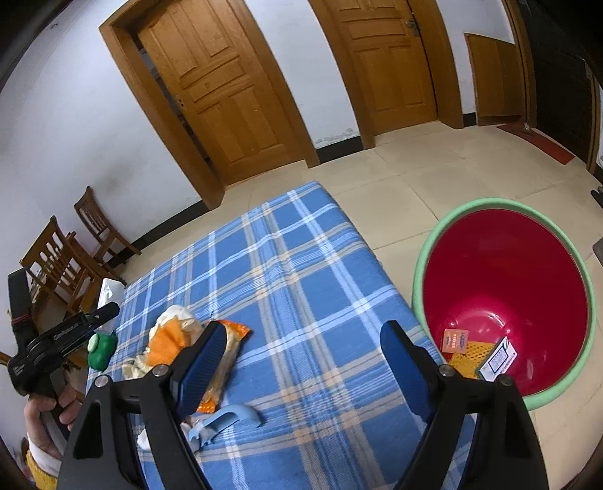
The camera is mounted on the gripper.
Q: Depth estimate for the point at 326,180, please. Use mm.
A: It's about 1451 mm away.
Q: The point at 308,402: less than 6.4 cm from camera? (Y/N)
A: N
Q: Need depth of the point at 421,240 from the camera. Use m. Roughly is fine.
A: Around 0.89 m.
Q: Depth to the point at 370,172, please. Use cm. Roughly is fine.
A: Close to 134 cm.
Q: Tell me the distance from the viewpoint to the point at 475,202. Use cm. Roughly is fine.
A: The point at 475,202 sits about 22 cm away.
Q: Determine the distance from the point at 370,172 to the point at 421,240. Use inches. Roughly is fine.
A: approx 26 in
